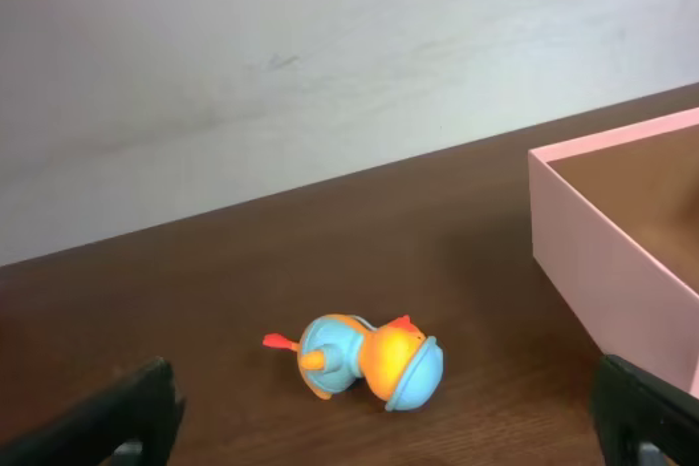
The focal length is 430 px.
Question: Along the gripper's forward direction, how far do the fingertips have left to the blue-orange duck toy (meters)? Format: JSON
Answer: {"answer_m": 0.143}

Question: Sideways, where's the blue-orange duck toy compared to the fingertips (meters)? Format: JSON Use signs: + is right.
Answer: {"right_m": -0.026}

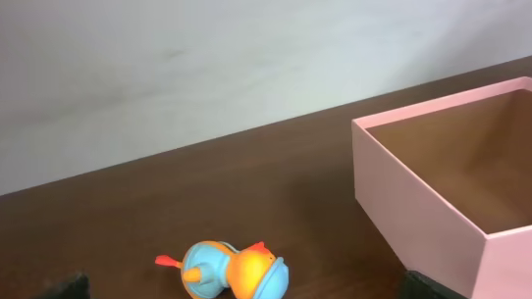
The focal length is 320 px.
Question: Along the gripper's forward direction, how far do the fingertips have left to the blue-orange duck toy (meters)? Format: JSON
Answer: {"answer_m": 0.143}

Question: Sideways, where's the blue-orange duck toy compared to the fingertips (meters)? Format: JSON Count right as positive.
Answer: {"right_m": -0.026}

